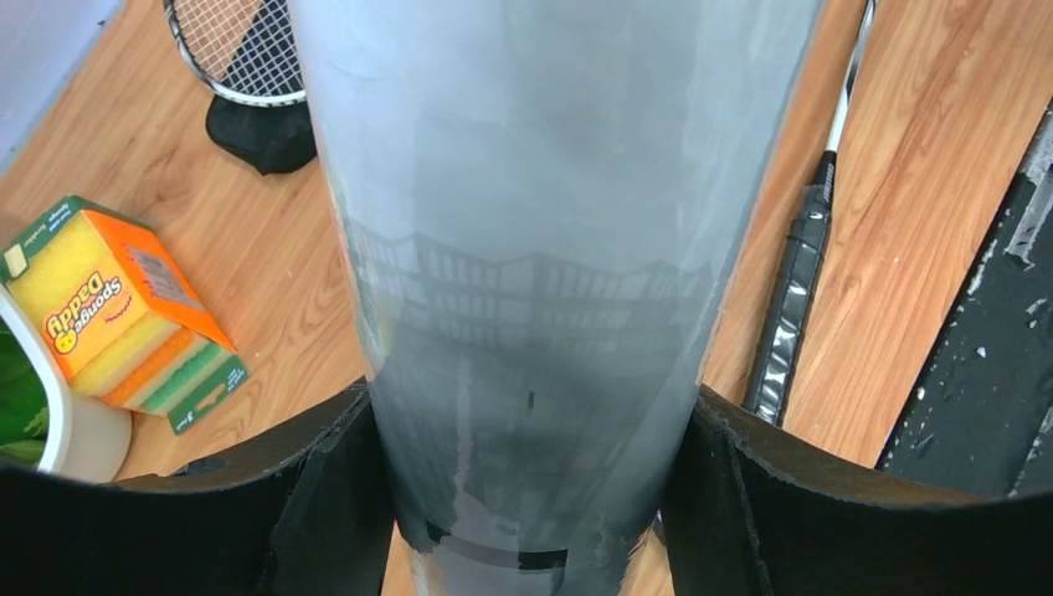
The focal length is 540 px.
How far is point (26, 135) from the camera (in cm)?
47.1
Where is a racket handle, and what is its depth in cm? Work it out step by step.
Pixel: (772, 371)
Opposite edges: (775, 281), (814, 291)
Apparent size = √((814 − 775)² + (291 − 281)²) = 40 px
Physical size ≈ 2.3 cm
Depth = focal length × physical size / apparent size = 540 × 2.3 / 40 = 31.1 cm
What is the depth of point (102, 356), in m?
0.34
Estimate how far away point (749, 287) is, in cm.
35.1
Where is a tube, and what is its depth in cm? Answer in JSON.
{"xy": [546, 133], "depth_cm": 5.5}
